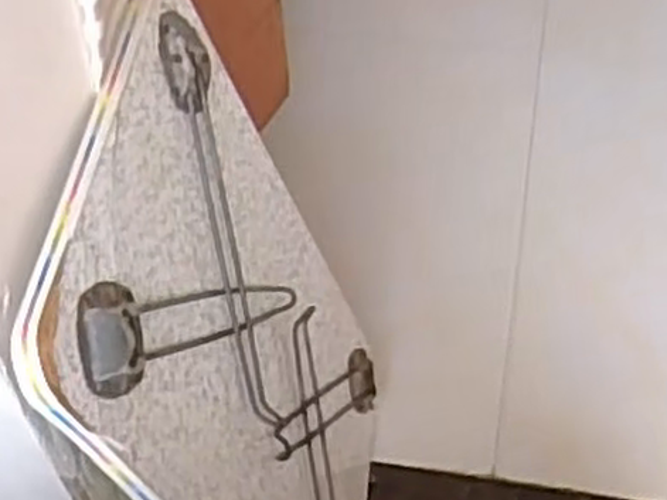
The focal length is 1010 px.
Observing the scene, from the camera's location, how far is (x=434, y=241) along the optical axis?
1.38m

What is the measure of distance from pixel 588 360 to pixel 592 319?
54mm

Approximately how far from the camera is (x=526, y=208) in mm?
1372

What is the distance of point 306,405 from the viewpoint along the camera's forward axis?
0.95 meters

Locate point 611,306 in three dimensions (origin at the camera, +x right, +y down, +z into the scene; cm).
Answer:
(36.4, 7.4, 131.2)

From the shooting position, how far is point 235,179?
88.8cm

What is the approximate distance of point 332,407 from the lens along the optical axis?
1066 mm

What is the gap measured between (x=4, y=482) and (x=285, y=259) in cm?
33.7

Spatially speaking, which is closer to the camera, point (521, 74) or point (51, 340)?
point (51, 340)

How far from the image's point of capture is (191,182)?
31.41 inches

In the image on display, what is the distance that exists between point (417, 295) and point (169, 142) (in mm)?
555

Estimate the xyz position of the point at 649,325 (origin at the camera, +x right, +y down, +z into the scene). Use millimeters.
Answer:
(412, 98, 1302)

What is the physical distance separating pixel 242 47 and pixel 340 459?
476 mm

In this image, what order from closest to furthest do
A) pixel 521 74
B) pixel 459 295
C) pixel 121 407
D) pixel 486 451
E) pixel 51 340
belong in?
pixel 51 340, pixel 121 407, pixel 486 451, pixel 459 295, pixel 521 74

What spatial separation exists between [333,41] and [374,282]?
1.00 meters

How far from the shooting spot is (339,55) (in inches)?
83.13

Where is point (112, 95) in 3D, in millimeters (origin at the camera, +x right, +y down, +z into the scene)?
(-153, -107, 713)

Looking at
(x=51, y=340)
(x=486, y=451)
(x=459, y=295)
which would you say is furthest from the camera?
(x=459, y=295)

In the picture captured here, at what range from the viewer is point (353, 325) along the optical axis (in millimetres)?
1148

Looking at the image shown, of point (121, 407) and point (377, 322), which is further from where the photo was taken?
point (377, 322)

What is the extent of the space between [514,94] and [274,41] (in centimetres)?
53.6

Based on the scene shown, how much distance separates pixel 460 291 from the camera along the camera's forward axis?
1.27m

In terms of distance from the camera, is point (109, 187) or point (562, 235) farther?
point (562, 235)
